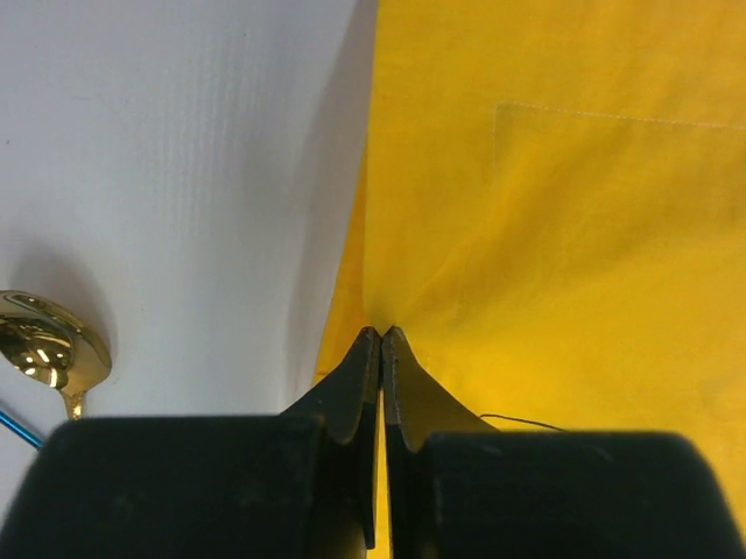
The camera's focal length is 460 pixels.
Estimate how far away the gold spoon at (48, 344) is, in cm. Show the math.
Real size ≈ 2.9 cm
Edges: (23, 372), (75, 316)
Size in pixels = √((75 - 23)² + (372 - 316)²) = 76 px
Distance from the camera = focal length · real size / size in pixels = 460 · 2.9 / 76 = 17.6 cm
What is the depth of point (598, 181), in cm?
17.2
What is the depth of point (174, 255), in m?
0.185
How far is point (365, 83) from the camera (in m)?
0.160
